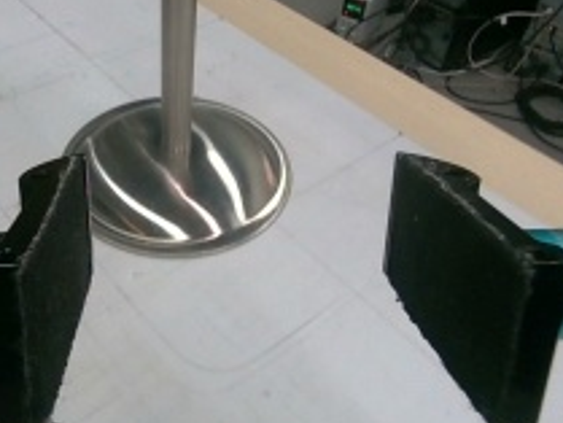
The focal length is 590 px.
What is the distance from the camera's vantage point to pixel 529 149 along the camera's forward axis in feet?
1.414

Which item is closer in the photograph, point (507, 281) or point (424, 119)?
point (507, 281)

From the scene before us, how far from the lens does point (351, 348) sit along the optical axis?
0.303 m

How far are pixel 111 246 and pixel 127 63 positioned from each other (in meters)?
0.194

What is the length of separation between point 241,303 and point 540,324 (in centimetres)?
24.1

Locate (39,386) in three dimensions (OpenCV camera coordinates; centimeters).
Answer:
(-3.1, 2.3, 7.2)

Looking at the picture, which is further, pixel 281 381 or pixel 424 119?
pixel 424 119

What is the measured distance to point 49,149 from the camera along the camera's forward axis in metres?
0.367

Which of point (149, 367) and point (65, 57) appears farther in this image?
point (65, 57)

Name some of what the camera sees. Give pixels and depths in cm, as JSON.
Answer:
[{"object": "pole", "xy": [181, 17], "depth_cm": 28.8}]

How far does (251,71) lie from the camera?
461 millimetres

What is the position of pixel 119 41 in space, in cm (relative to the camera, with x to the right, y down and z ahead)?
(-13.6, -14.3, 47.1)

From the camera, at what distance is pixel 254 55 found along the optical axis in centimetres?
47.9

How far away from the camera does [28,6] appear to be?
49.5 cm

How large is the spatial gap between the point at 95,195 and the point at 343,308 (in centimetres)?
15.6

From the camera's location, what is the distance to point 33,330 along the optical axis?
0.069m

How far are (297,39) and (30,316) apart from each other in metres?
0.486

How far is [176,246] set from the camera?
320mm
